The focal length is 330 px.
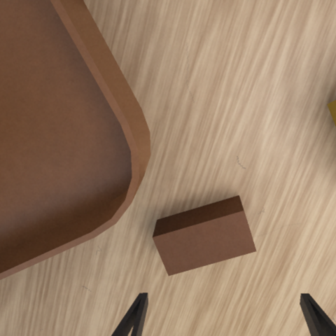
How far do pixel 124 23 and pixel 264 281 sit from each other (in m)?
0.159

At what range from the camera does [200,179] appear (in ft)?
0.568

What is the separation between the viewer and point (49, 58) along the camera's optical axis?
0.517ft

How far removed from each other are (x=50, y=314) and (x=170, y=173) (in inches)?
4.68

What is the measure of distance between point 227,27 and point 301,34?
0.034 metres

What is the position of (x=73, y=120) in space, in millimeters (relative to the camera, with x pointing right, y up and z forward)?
(-46, 23, 166)

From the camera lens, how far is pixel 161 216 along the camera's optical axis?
182 millimetres

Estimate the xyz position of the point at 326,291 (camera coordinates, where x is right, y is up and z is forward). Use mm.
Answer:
(95, -74, 188)

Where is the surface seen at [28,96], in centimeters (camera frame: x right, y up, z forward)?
(-6.6, 3.4, 16.4)

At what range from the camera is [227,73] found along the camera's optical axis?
155 mm

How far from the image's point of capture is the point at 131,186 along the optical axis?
14.0 cm

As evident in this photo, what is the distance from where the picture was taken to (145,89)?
0.161 meters

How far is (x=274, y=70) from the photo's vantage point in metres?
0.152

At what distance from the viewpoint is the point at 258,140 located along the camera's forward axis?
163 mm

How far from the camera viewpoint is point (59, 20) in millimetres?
152

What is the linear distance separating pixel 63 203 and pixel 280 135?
11.9 centimetres
